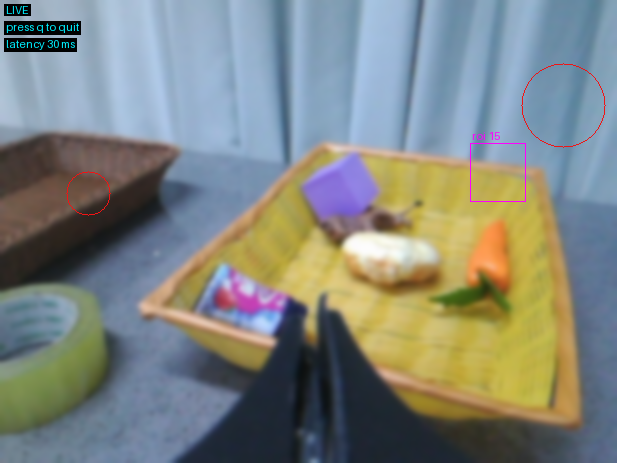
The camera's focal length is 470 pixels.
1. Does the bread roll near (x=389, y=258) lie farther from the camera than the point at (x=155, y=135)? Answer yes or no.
no
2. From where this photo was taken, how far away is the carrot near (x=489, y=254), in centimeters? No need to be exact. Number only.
46
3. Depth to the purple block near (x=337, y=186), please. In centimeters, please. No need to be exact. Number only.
54
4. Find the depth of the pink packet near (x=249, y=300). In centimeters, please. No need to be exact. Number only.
36
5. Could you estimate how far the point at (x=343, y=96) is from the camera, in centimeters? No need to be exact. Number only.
76
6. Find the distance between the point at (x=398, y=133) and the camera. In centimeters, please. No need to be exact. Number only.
74
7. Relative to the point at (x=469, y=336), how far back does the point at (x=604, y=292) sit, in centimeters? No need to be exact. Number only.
8
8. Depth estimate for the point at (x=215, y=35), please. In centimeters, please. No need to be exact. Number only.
76
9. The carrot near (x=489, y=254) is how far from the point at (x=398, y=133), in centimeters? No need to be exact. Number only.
32
